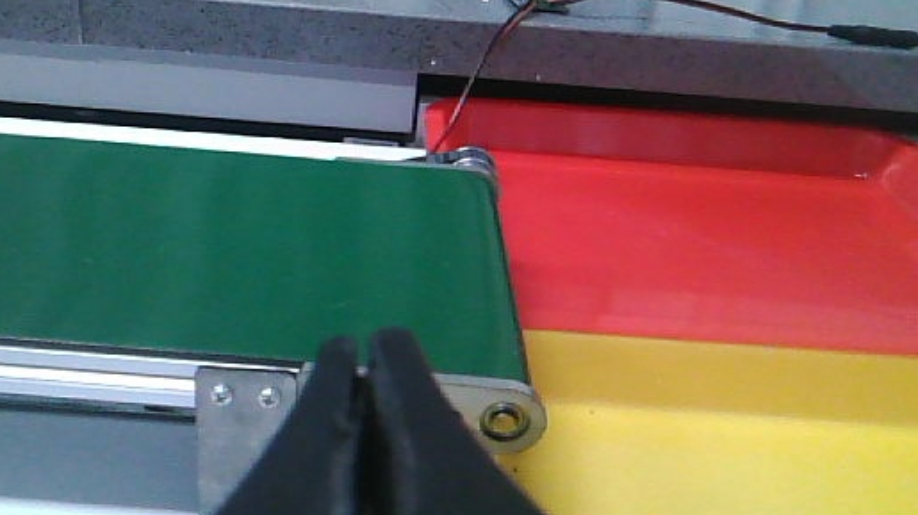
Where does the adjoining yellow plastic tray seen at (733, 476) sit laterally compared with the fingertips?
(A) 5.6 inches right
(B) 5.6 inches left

A

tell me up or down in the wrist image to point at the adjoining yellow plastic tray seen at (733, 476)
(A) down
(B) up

A

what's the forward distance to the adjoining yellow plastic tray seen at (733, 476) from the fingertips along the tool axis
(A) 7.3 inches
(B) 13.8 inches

A

